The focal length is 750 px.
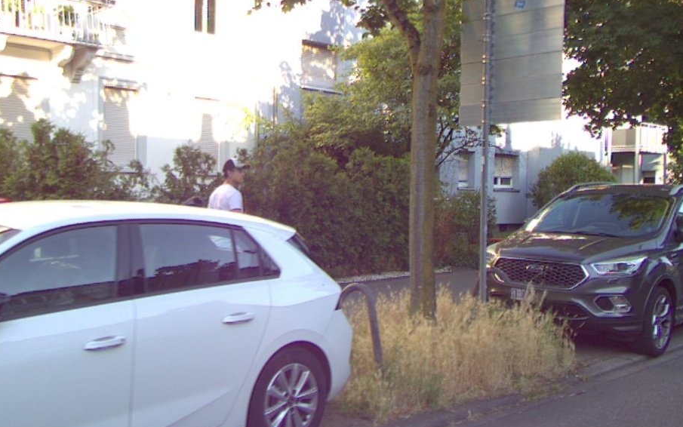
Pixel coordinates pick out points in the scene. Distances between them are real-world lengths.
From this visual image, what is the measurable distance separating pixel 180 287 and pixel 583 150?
89.0 feet

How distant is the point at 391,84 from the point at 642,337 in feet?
33.6

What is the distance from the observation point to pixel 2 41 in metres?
14.4

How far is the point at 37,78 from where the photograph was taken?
15.9m

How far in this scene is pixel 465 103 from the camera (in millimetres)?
7710

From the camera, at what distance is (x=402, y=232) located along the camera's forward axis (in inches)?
544

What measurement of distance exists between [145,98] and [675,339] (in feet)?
42.8

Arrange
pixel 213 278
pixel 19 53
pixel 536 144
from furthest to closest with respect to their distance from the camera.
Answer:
pixel 536 144
pixel 19 53
pixel 213 278

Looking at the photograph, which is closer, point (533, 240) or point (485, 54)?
point (485, 54)

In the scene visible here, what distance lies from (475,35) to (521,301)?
8.20ft

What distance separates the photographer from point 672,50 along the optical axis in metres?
13.5

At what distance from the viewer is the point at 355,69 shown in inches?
758

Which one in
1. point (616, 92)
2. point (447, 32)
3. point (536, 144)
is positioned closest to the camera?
point (447, 32)

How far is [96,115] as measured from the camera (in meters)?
16.8

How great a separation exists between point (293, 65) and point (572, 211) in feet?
42.2

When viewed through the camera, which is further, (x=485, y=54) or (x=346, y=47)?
(x=346, y=47)

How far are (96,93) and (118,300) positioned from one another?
12.8m

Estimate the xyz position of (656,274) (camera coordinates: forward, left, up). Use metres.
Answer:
(8.25, -3.13, -0.59)

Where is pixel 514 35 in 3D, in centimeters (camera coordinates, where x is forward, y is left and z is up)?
(741, -159, 162)

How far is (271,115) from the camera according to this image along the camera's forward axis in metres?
21.0

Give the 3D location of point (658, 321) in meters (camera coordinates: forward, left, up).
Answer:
(7.96, -3.03, -1.01)

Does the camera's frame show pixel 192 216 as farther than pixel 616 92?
No

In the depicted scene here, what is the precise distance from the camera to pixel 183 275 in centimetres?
474
